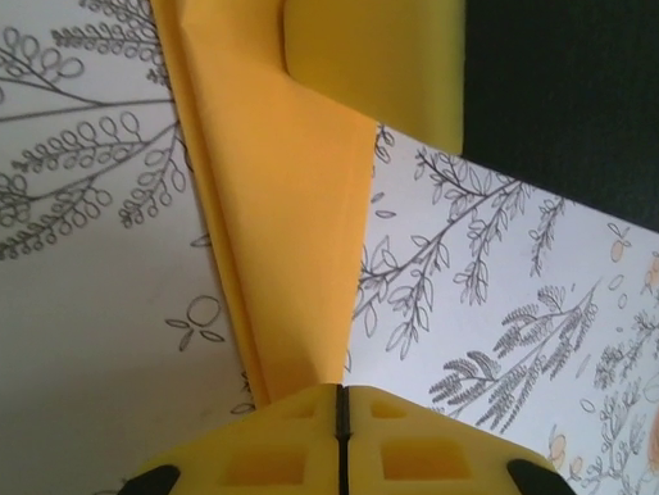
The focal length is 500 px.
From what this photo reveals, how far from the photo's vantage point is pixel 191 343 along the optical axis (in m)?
0.087

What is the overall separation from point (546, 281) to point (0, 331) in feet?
0.465

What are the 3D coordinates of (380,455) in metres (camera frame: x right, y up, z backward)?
(0.007, -0.028, -0.068)

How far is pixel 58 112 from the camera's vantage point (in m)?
0.070

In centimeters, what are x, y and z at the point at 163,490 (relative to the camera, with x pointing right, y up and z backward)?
(-1.9, -2.8, -6.0)

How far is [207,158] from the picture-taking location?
83 millimetres

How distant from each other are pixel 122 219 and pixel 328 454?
4.6 cm

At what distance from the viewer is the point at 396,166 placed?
4.31 inches

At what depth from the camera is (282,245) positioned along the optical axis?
0.093 meters

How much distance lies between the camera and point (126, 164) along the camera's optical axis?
0.250ft

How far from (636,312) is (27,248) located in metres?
0.214

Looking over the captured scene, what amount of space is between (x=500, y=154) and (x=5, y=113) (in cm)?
6.5

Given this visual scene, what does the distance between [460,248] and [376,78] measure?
6.9cm

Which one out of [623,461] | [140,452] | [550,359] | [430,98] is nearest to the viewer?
[430,98]

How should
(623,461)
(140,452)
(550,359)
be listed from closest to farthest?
(140,452) → (550,359) → (623,461)

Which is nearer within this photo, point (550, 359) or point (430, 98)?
point (430, 98)

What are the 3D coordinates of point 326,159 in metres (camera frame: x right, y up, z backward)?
(-0.001, 0.017, -0.096)

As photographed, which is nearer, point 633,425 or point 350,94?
point 350,94

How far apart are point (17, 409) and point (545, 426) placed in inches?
6.13

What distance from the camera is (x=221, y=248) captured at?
8.8cm

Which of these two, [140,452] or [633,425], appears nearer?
[140,452]

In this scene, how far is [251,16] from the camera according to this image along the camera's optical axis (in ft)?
0.267

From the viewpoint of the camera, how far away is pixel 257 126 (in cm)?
8.6
